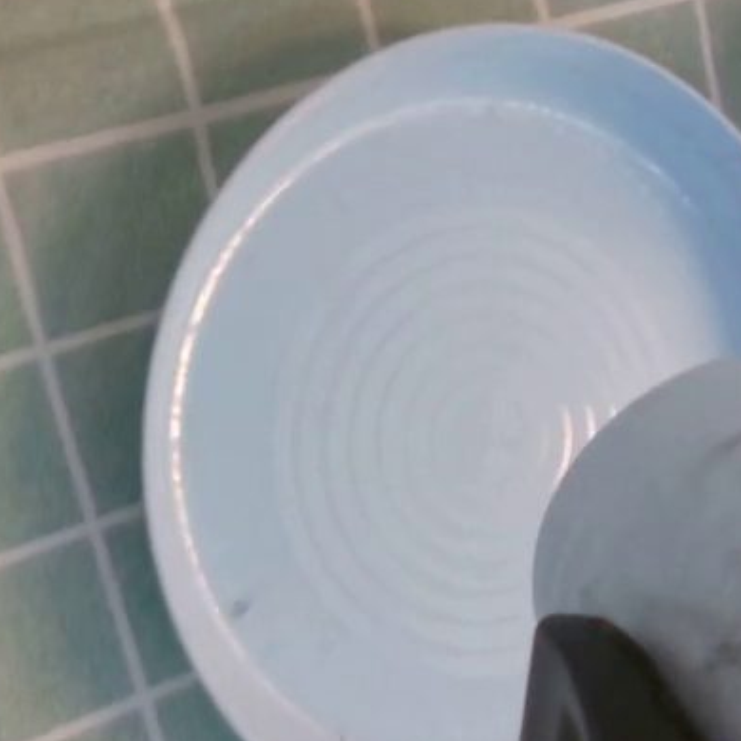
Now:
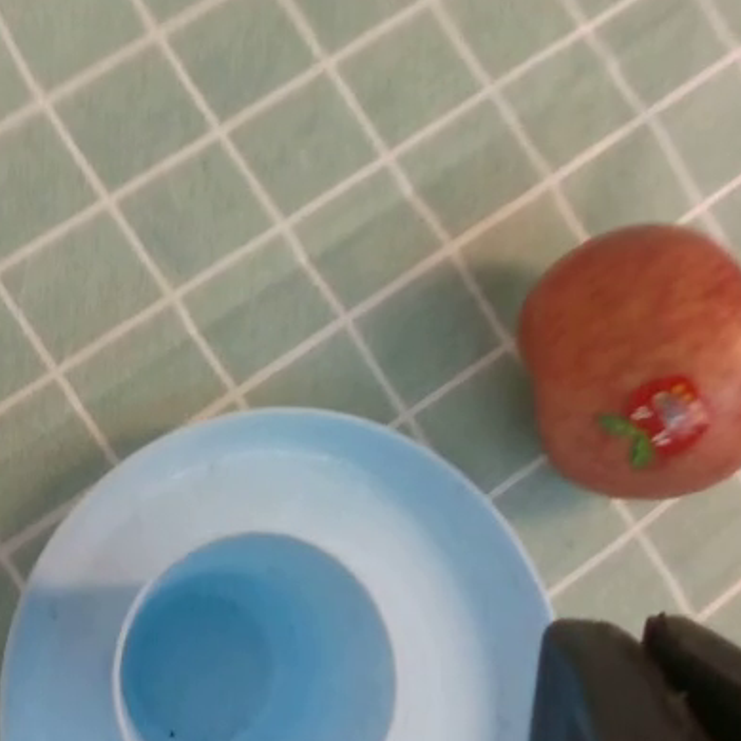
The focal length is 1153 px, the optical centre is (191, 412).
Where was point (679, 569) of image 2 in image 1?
out of view
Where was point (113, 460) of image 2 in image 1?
[376, 51]
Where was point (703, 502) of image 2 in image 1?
out of view
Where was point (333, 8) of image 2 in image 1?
out of view
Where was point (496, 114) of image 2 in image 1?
out of view
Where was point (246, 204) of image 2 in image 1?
out of view
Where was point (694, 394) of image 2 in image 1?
out of view
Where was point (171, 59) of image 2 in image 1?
out of view
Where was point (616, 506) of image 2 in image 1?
out of view
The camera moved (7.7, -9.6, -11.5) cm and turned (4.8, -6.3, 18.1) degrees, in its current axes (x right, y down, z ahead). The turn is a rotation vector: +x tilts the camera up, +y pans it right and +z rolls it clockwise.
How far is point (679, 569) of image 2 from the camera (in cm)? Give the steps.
Match in image 1: out of view, so can't triangulate
Estimated depth ≈ 42.9 cm
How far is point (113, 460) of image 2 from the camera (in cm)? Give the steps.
Match in image 1: (376, 51)
Lens distortion: small
With the camera's turn undone = (376, 51) rotated by (-4.8, 6.3, -18.1) degrees = (394, 89)
Disparity in y = 89 − 460 = -371 px
Pixels from centre = 89 − 412 = -323 px
Depth = (focal length × move down − pixels from centre × move ahead) / disparity = (1153 × (-9.6) − (-323) × (-11.5)) / (-371) = (-11068.8 − 3714.5) / (-371) = -14783.3 / (-371) = 39.8 cm
